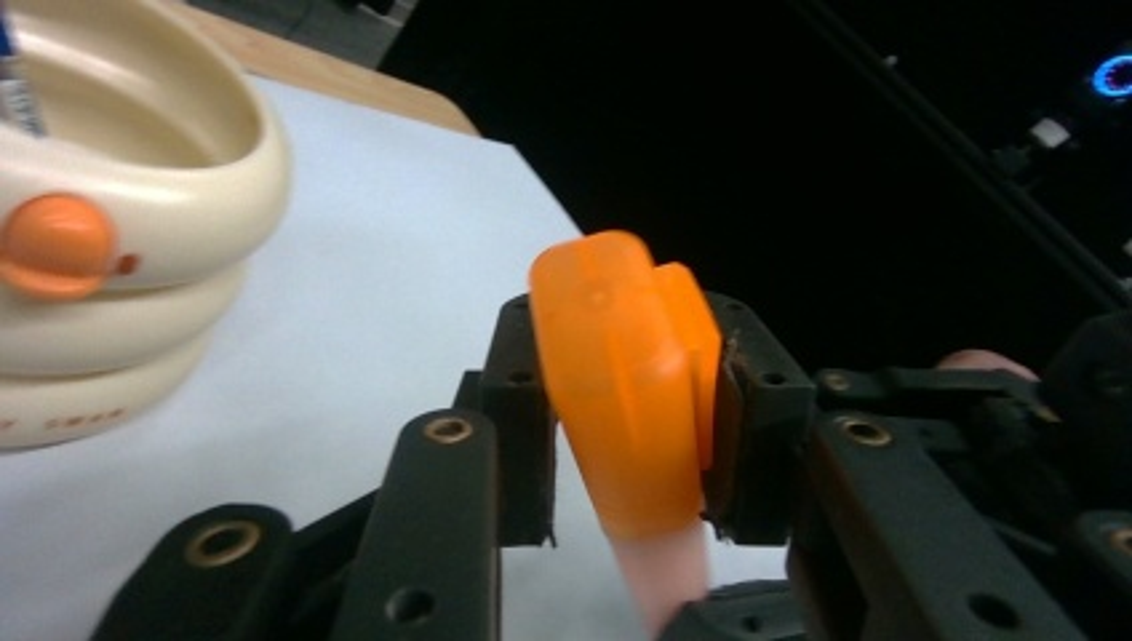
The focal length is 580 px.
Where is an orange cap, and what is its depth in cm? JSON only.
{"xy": [623, 383], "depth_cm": 7.7}
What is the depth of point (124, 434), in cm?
18.1
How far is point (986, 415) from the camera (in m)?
0.152
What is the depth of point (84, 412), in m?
0.158
